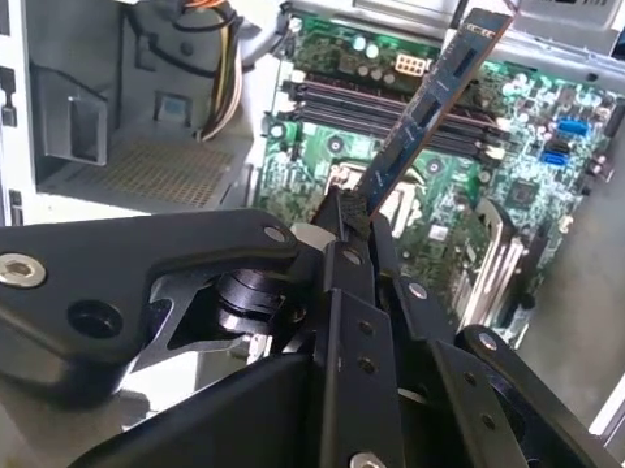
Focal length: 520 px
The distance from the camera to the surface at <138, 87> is 37.3 centimetres.
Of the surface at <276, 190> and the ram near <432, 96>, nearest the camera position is the ram near <432, 96>.
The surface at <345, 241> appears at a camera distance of 13.9 centimetres.
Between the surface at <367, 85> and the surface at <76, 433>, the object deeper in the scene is the surface at <367, 85>.
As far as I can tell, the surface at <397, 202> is 38.8 centimetres from the camera.
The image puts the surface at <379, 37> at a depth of 34.3 centimetres.
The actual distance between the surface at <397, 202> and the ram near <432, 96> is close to 24.3 centimetres.
